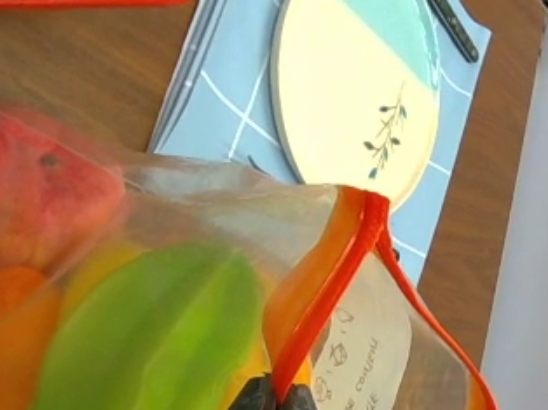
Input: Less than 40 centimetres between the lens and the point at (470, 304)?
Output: No
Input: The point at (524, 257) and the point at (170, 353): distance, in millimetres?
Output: Roughly 702 millimetres.
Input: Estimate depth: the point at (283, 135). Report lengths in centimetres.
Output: It's about 46.8 centimetres away.
